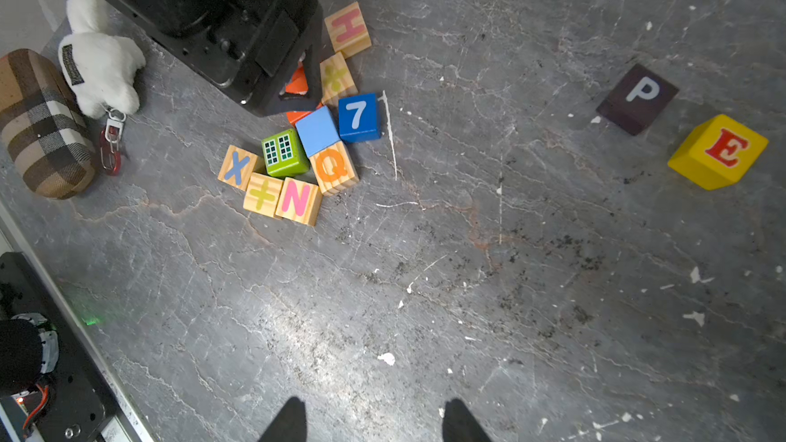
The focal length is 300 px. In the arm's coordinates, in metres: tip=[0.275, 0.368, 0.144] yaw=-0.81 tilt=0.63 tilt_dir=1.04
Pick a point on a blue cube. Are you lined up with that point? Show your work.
Blue cube: pixel (359, 110)
Spot straight below the gripper: (415, 338)
Error right in the picture ≈ -0.040 m
Error up in the picture ≈ 0.160 m
Picture right, in the arm's axes = (cos(yaw), sin(yaw)) = (cos(-0.81), sin(-0.81)) = (0.689, -0.724)
Picture up, in the arm's axes = (-sin(yaw), cos(yaw)) = (0.724, 0.689)
Move = error right × picture right + error up × picture up = -0.040 × (0.689, -0.724) + 0.160 × (0.724, 0.689) = (0.088, 0.139) m
New position = tip + move = (0.275, 0.368) + (0.088, 0.139) = (0.363, 0.507) m
Distance to move = √(0.088² + 0.139²) = 0.165 m
Lined up (within 0.02 m)? 0.165 ≥ 0.02, so no
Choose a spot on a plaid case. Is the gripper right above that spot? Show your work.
Plaid case: pixel (38, 117)
Spot straight below the gripper: (415, 338)
Error right in the picture ≈ -0.340 m
Error up in the picture ≈ 0.174 m
Picture right, in the arm's axes = (cos(yaw), sin(yaw)) = (cos(-0.81), sin(-0.81)) = (0.689, -0.724)
Picture up, in the arm's axes = (-sin(yaw), cos(yaw)) = (0.724, 0.689)
Move = error right × picture right + error up × picture up = -0.340 × (0.689, -0.724) + 0.174 × (0.724, 0.689) = (-0.108, 0.366) m
New position = tip + move = (0.275, 0.368) + (-0.108, 0.366) = (0.167, 0.734) m
Distance to move = √((-0.108)² + 0.366²) = 0.382 m
Lined up (within 0.02 m)? 0.382 ≥ 0.02, so no
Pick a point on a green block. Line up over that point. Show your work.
Green block: pixel (287, 162)
Spot straight below the gripper: (415, 338)
Error right in the picture ≈ -0.097 m
Error up in the picture ≈ 0.123 m
Picture right, in the arm's axes = (cos(yaw), sin(yaw)) = (cos(-0.81), sin(-0.81)) = (0.689, -0.724)
Picture up, in the arm's axes = (-sin(yaw), cos(yaw)) = (0.724, 0.689)
Move = error right × picture right + error up × picture up = -0.097 × (0.689, -0.724) + 0.123 × (0.724, 0.689) = (0.022, 0.155) m
New position = tip + move = (0.275, 0.368) + (0.022, 0.155) = (0.297, 0.523) m
Distance to move = √(0.022² + 0.155²) = 0.157 m
Lined up to begin with (within 0.02 m)? 0.157 ≥ 0.02, so no
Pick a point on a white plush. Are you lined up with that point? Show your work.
White plush: pixel (107, 57)
Spot straight below the gripper: (415, 338)
Error right in the picture ≈ -0.266 m
Error up in the picture ≈ 0.218 m
Picture right, in the arm's axes = (cos(yaw), sin(yaw)) = (cos(-0.81), sin(-0.81)) = (0.689, -0.724)
Picture up, in the arm's axes = (-sin(yaw), cos(yaw)) = (0.724, 0.689)
Move = error right × picture right + error up × picture up = -0.266 × (0.689, -0.724) + 0.218 × (0.724, 0.689) = (-0.025, 0.343) m
New position = tip + move = (0.275, 0.368) + (-0.025, 0.343) = (0.250, 0.711) m
Distance to move = √((-0.025)² + 0.343²) = 0.344 m
Lined up (within 0.02 m)? 0.344 ≥ 0.02, so no
